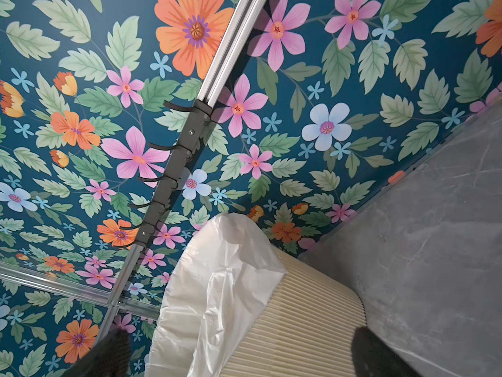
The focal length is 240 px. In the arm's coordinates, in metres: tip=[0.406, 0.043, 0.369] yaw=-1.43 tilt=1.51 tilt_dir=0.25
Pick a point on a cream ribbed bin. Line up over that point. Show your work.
Cream ribbed bin: pixel (287, 372)
Where the gripper would land: right of the image
Gap right in the image ≈ -0.172 m
Gap up in the image ≈ 0.090 m
Image right, in the arm's axes = (cos(yaw), sin(yaw)) = (cos(-1.43), sin(-1.43)) = (0.140, -0.990)
Image up, in the arm's axes = (-sin(yaw), cos(yaw)) = (0.990, 0.140)
Move = gap right · image right + gap up · image up = -0.172 · (0.140, -0.990) + 0.090 · (0.990, 0.140) = (0.065, 0.183) m
Target = tip + move = (0.406, 0.043) + (0.065, 0.183) = (0.471, 0.226) m
Length of the move = √(0.065² + 0.183²) = 0.194 m
Already lined up (within 0.02 m)? 0.194 ≥ 0.02, so no
